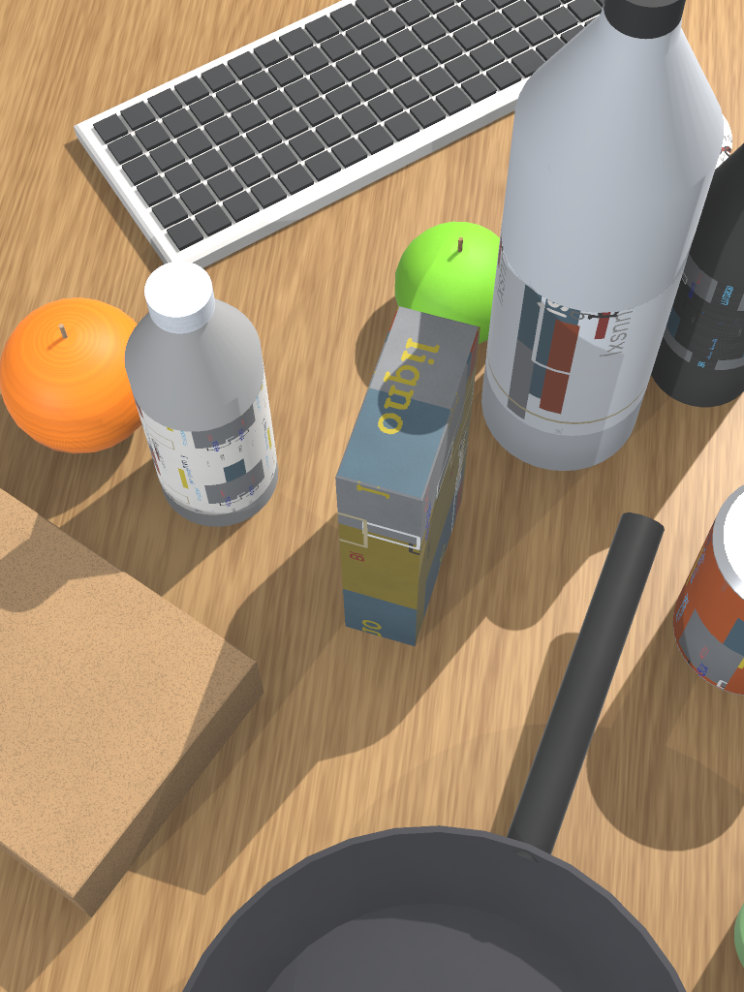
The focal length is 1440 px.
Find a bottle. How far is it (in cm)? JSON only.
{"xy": [202, 399], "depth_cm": 66.6}
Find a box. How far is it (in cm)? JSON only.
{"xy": [405, 473], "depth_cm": 60.0}
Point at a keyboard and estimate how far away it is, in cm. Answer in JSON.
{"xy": [317, 113], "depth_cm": 88.6}
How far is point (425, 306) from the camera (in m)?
0.784
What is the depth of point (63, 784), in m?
0.667
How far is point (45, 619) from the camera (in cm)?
70.4
